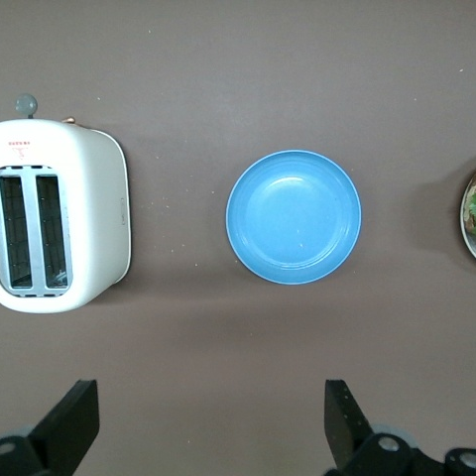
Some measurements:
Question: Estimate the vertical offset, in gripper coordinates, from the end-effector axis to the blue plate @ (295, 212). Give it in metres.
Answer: Up 0.070 metres

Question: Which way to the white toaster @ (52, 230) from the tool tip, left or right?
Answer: Left

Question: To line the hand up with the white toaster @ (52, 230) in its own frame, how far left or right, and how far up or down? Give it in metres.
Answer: Left 0.211 metres, up 0.050 metres

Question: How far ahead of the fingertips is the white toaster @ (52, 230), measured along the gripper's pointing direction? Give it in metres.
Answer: 0.297 metres

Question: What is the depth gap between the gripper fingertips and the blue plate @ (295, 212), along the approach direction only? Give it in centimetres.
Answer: 42.5 centimetres

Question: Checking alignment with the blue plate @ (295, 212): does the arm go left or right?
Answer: Right

